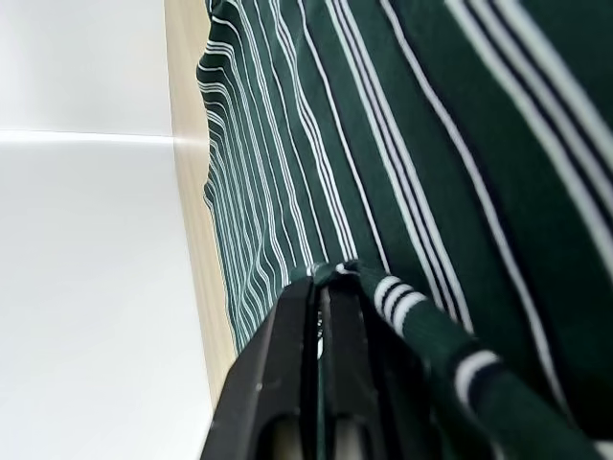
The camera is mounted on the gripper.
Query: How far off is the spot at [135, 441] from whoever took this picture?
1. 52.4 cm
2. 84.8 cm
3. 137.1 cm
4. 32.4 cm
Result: 1.
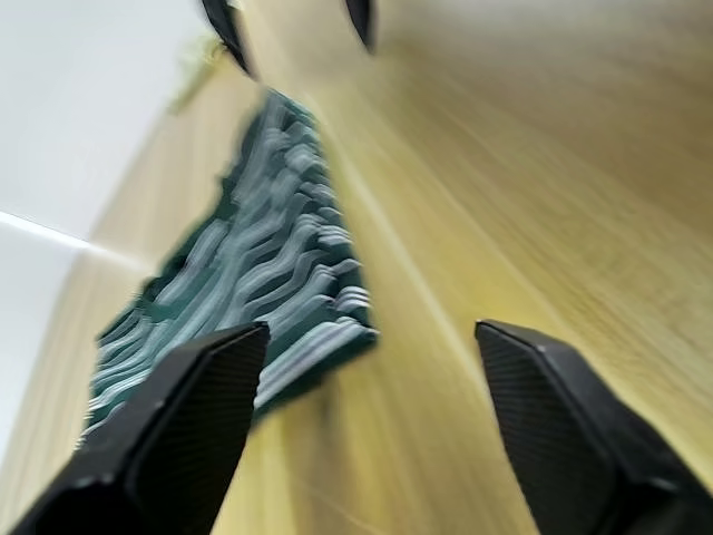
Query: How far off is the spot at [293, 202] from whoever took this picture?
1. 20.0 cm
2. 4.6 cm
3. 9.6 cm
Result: 1.
